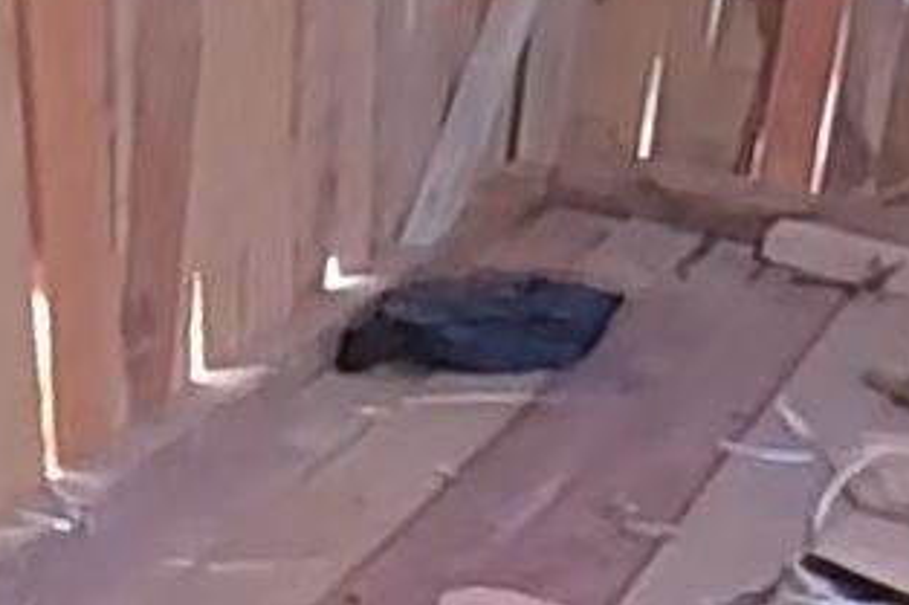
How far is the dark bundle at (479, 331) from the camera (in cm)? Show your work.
Edges: (345, 325), (611, 325)
Actual span ≈ 23.8 cm
Apparent span = 611 − 345 = 266 px
Focal length ≈ 2120 px
Depth = focal length × actual span ÷ apparent span = 2120 × 23.8 ÷ 266 = 189.7 cm
